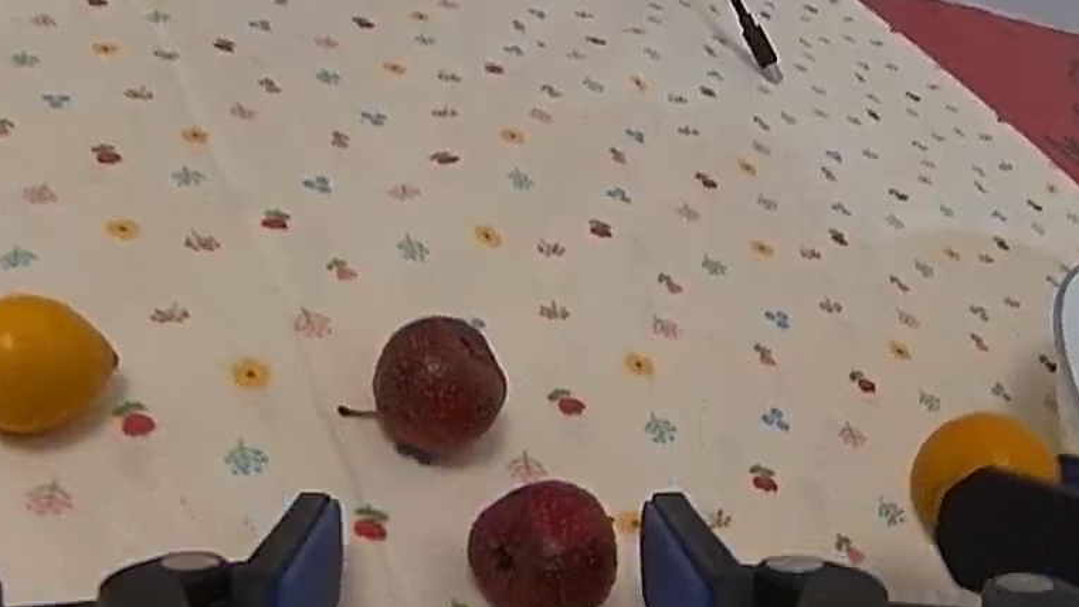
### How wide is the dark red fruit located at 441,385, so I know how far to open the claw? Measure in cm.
about 2.4 cm

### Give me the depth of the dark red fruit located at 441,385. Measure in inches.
about 7.3 in

